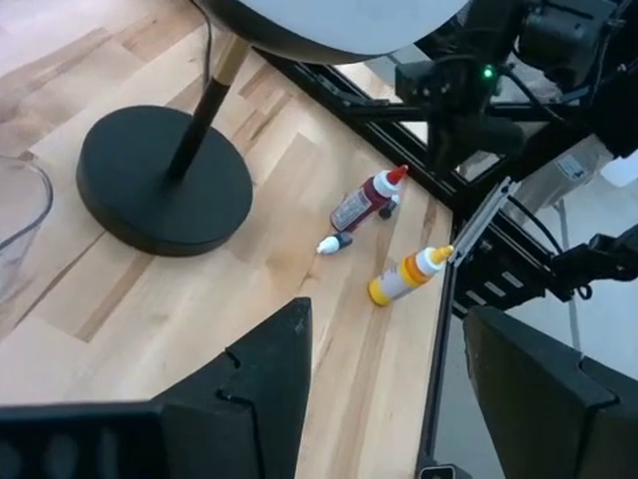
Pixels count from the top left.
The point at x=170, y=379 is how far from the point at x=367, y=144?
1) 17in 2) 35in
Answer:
1
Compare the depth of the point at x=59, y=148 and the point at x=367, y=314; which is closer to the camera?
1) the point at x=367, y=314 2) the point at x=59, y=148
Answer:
2
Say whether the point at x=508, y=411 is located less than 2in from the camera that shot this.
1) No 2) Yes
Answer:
1
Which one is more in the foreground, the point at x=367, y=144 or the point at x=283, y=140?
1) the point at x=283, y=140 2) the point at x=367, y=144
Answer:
1
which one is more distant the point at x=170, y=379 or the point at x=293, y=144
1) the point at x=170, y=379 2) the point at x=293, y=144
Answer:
2
